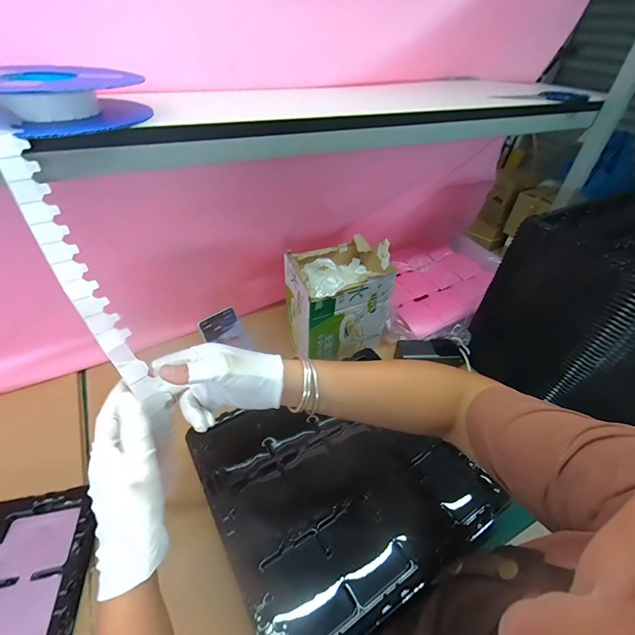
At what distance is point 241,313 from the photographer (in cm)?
82.6

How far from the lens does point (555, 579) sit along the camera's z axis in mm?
243

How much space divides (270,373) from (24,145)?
1.037ft

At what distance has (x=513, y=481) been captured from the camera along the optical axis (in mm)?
333

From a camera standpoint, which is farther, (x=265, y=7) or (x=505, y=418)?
(x=265, y=7)

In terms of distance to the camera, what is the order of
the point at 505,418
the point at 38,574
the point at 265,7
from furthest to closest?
the point at 265,7 > the point at 38,574 > the point at 505,418

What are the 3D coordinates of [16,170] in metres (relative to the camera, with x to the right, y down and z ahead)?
(-0.280, -0.136, 0.317)

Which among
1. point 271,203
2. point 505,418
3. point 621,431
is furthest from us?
point 271,203

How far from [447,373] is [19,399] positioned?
75.9cm

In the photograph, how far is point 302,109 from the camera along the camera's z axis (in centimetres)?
66.5

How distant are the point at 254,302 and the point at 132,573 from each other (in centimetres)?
61.0

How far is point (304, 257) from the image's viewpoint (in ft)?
2.279

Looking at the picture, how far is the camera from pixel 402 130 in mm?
530

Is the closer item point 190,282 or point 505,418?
point 505,418

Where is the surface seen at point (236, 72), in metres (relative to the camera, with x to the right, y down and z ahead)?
(-0.427, -1.287, 1.787)

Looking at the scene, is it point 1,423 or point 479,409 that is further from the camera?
point 1,423

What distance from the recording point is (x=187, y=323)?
781mm

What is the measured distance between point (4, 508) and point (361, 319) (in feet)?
2.103

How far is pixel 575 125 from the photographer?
0.757 meters

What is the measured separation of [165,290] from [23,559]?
486mm

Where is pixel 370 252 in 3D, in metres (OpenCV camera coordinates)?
(0.113, -0.136, 0.718)

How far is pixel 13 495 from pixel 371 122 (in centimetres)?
77.5

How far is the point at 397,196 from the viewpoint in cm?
99.9
